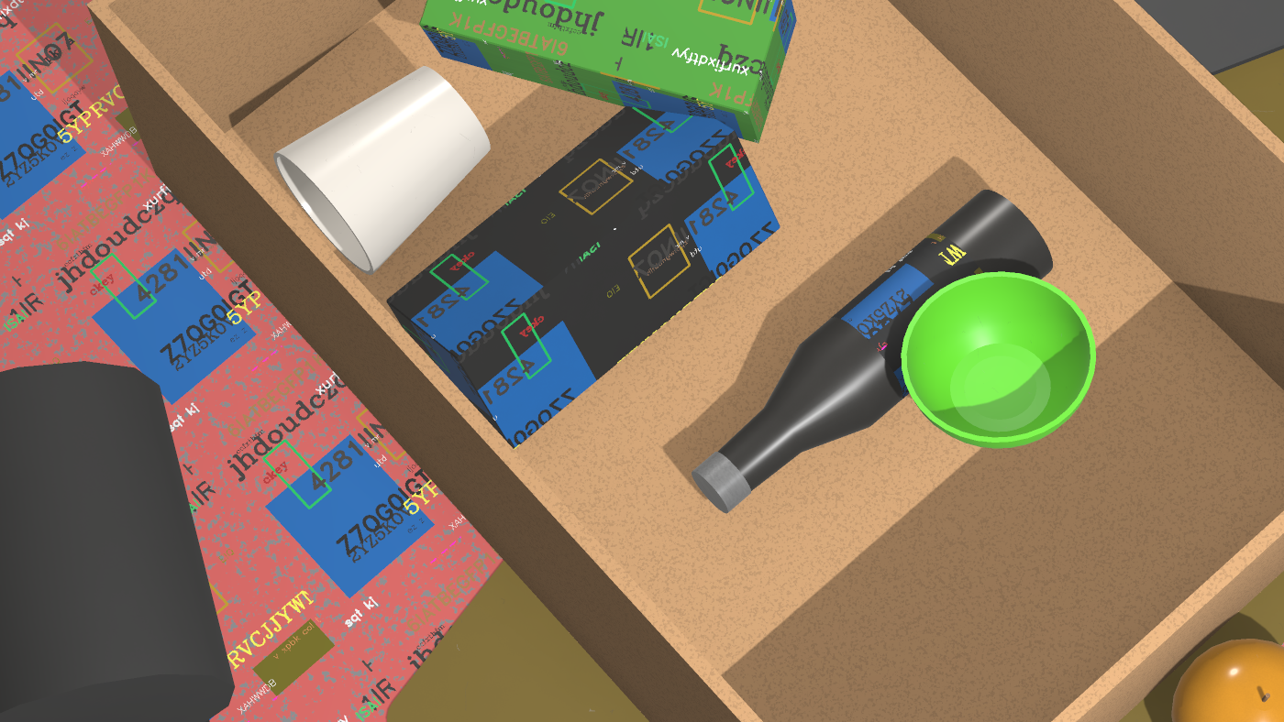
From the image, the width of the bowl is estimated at 0.10 meters.
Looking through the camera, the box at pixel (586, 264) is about 1.58 meters away.
